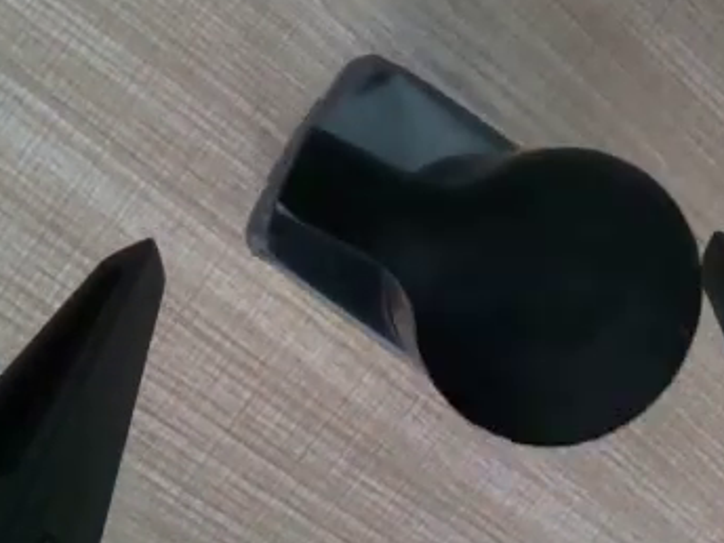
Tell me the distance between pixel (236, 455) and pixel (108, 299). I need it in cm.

About 11.6 centimeters.

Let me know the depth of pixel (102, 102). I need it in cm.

About 18.9 centimeters.

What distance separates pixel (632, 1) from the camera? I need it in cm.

About 20.9 centimeters.

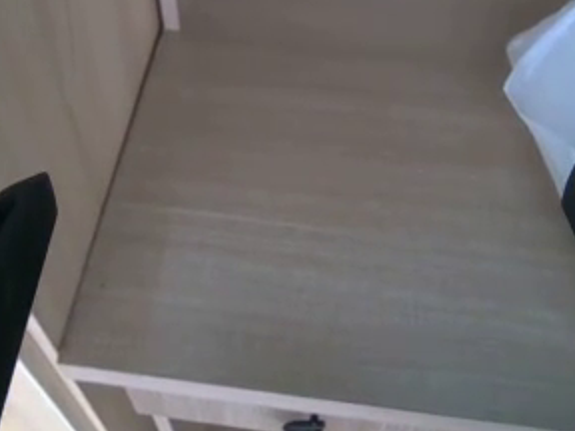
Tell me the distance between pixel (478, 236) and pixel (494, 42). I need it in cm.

About 21.2 centimeters.

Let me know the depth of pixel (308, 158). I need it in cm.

About 52.3 centimeters.

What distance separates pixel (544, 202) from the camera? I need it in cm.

About 51.3 centimeters.

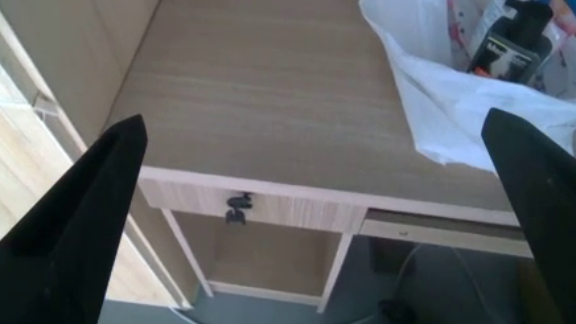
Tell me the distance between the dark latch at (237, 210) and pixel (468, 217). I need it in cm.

About 25.3 centimeters.

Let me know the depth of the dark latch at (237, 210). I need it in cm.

About 51.9 centimeters.

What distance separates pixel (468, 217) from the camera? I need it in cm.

About 47.3 centimeters.

